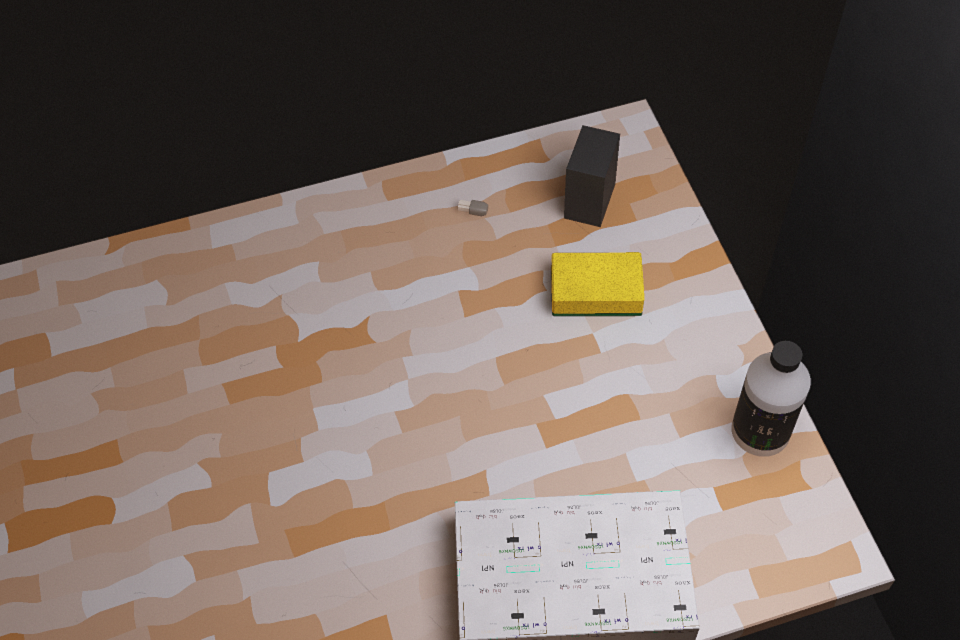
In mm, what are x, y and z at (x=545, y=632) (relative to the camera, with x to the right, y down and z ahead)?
(65, 309, 1239)

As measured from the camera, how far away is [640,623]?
1241 millimetres

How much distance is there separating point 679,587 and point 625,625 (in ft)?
0.225

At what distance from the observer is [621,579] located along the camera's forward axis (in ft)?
4.155

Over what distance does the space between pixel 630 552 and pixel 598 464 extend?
0.426 ft

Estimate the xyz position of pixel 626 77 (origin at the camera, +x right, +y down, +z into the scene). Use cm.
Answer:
(32.3, -53.4, 276.2)

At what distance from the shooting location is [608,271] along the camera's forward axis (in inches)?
58.19

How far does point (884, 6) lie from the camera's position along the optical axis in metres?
1.560

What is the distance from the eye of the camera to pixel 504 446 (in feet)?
4.587

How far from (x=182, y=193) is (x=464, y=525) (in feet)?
5.010

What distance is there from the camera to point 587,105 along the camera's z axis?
2.721 metres

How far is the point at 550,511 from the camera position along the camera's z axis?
1309 mm

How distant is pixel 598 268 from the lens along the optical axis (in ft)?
4.858

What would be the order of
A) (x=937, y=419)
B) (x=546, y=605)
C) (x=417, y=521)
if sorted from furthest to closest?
(x=937, y=419), (x=417, y=521), (x=546, y=605)

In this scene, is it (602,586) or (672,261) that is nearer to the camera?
(602,586)

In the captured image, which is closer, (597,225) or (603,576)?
(603,576)

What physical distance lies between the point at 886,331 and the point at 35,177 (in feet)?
5.833
